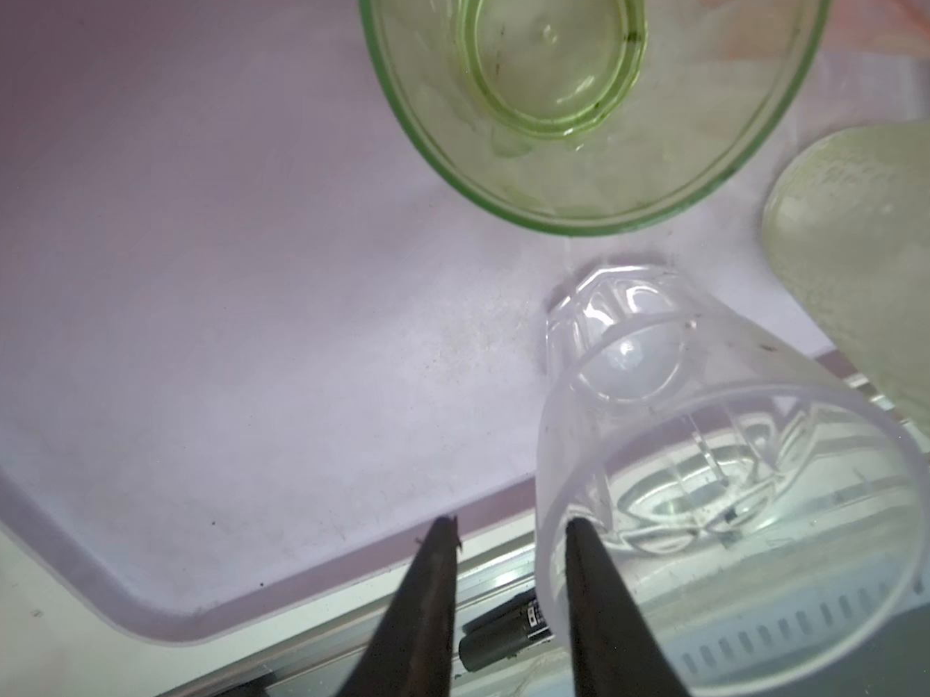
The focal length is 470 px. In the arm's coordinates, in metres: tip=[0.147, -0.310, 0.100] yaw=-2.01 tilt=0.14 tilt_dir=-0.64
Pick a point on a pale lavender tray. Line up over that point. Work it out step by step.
Pale lavender tray: at (189, 320)
Where the gripper would land: (498, 345)
Gap right in the picture ≈ -0.115 m
Gap up in the picture ≈ 0.011 m
Picture right, in the arm's axes = (cos(yaw), sin(yaw)) = (cos(-2.01), sin(-2.01)) = (-0.425, -0.905)
Picture up, in the arm's axes = (-sin(yaw), cos(yaw)) = (0.905, -0.425)
Move = gap right × picture right + gap up × picture up = -0.115 × (-0.425, -0.905) + 0.011 × (0.905, -0.425) = (0.059, 0.099) m
Target = tip + move = (0.147, -0.310) + (0.059, 0.099) = (0.206, -0.211) m
Distance to move = √(0.059² + 0.099²) = 0.115 m
Lined up before the move (within 0.02 m)? 0.115 ≥ 0.02, so no
